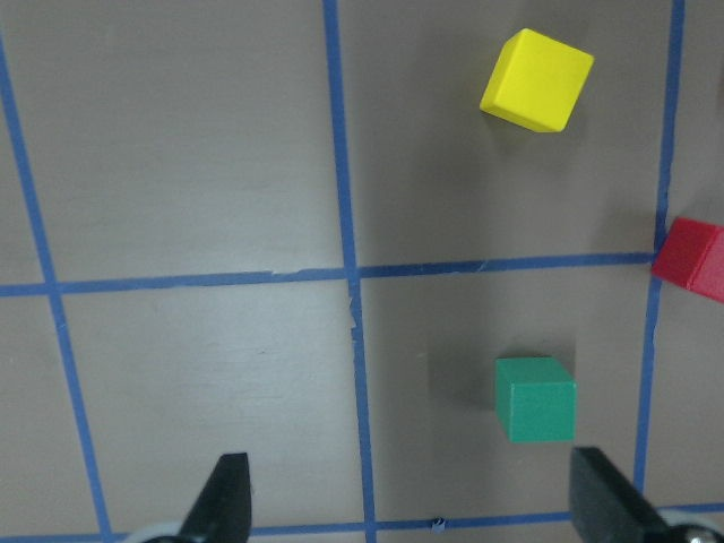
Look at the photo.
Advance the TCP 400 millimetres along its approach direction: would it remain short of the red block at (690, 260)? nope
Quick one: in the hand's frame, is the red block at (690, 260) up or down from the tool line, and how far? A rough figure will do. up by 42 millimetres
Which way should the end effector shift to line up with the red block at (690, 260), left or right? right
